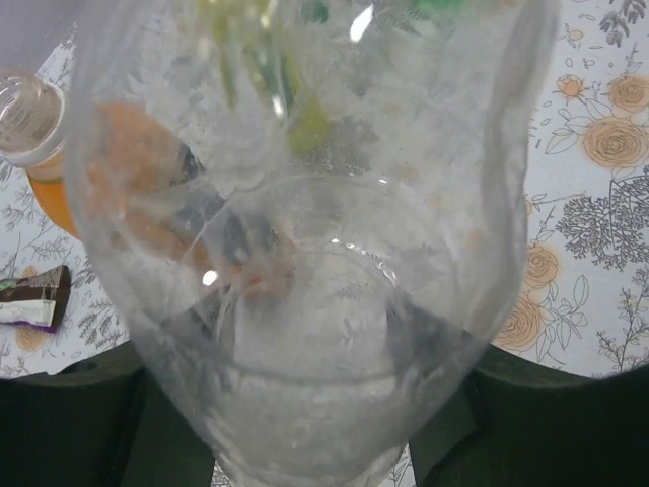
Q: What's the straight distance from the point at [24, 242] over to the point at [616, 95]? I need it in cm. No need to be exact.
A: The vector from the point at [24, 242] to the point at [616, 95] has a length of 54 centimetres.
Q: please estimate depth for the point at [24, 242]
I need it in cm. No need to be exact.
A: Seen from the camera, the point at [24, 242] lies at a depth of 41 centimetres.
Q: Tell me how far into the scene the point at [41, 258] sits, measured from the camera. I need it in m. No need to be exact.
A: In camera coordinates, the point at [41, 258] has a depth of 0.39 metres.
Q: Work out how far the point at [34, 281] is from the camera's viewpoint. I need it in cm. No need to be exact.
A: The z-distance from the camera to the point at [34, 281] is 36 centimetres.
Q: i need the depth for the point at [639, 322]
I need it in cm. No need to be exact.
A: From the lens, the point at [639, 322] is about 24 centimetres away.
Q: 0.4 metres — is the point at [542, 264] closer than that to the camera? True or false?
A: true
